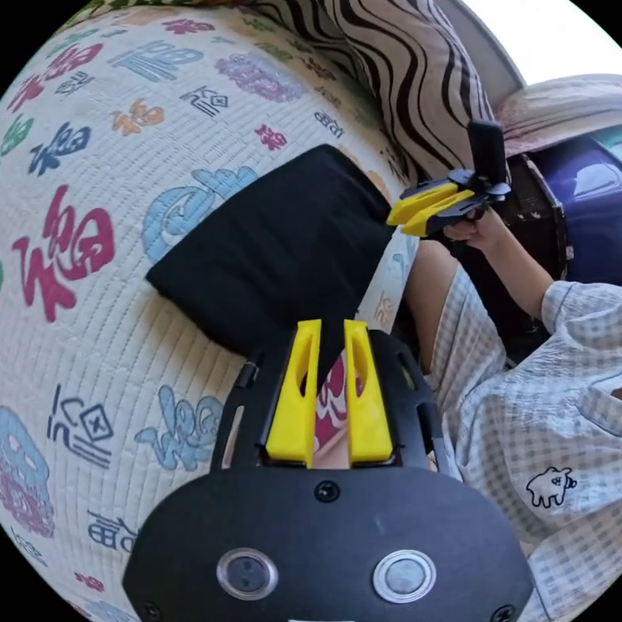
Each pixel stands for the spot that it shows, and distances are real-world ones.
**Question:** Distance, pixel x=282, y=287 to pixel x=181, y=370? Reply in plain English.
**Answer:** Straight-line distance, pixel x=282, y=287 to pixel x=181, y=370: 156mm.

**Question:** Which is farther from the spot the photo was taken from, pixel x=256, y=320 or pixel x=167, y=280? Reply in plain English.
**Answer:** Of pixel x=256, y=320 and pixel x=167, y=280, the one sitting further away is pixel x=256, y=320.

**Question:** what is distance of pixel x=202, y=400 to the camera
Reply in plain English.
**Answer:** The distance between the lens and pixel x=202, y=400 is 244mm.

**Question:** Checking: how far is pixel x=428, y=312 from my camera right now? Reply in plain English.
**Answer:** The z-distance from the camera to pixel x=428, y=312 is 563mm.

**Question:** Would you say pixel x=207, y=240 or pixel x=282, y=287 is farther from the camera? Reply in plain English.
**Answer:** Of pixel x=207, y=240 and pixel x=282, y=287, the more distant from the viewpoint is pixel x=282, y=287.

**Question:** distance from pixel x=207, y=240 to pixel x=202, y=400? Reply in plain English.
**Answer:** The straight-line distance between pixel x=207, y=240 and pixel x=202, y=400 is 186mm.

**Question:** Depth to pixel x=181, y=370, please. Reply in plain English.
**Answer:** Pixel x=181, y=370 is at a depth of 235mm.

